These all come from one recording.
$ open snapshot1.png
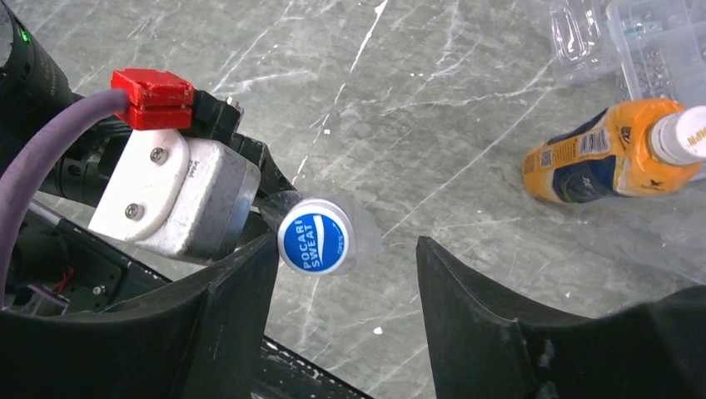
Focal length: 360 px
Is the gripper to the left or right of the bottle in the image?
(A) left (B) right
(A) left

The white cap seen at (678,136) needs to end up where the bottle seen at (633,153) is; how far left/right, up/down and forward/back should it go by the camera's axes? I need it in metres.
0.002 metres left, then 0.006 metres down, then 0.029 metres forward

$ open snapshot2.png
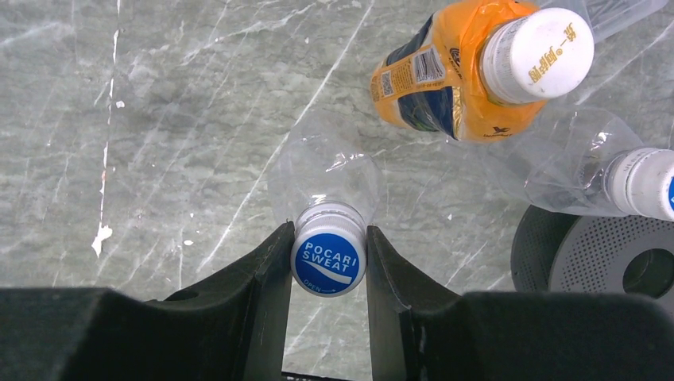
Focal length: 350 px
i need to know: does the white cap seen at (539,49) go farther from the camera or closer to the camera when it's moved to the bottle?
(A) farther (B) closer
(A) farther

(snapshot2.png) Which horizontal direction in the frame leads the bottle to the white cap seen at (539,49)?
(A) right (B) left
(A) right

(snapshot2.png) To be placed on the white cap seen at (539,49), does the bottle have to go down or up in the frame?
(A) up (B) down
(A) up

